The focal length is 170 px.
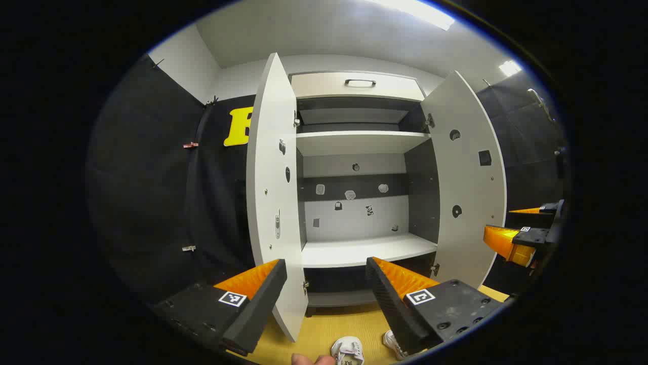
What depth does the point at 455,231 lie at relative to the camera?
33.2cm

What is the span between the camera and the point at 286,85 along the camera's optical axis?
1.182 ft

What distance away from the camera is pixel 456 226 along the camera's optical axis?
0.332m

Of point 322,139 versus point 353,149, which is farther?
point 353,149

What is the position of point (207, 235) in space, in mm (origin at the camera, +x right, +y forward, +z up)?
(-730, 774, -372)

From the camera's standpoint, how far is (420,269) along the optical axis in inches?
18.97

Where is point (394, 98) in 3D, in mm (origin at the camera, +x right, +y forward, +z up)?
(260, 481, 356)

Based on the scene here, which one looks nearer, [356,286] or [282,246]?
[282,246]

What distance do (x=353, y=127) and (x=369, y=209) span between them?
1.502 ft

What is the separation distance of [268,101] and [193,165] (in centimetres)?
90.1

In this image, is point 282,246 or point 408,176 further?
point 408,176

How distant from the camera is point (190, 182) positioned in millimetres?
751

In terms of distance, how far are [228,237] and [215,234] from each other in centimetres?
9.9

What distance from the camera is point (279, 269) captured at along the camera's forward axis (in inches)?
4.79

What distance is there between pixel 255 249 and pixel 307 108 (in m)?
0.587

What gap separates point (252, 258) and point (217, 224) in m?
0.318

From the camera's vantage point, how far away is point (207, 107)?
2.808ft

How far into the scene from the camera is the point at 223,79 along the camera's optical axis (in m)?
0.918

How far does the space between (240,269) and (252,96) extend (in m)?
1.307

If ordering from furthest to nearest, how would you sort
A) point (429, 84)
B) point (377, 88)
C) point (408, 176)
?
point (429, 84) > point (408, 176) > point (377, 88)

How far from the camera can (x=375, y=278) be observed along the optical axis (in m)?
0.107

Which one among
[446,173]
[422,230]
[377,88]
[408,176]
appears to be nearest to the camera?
[446,173]

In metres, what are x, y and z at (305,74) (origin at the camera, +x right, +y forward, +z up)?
(-0.073, 0.494, 0.485)
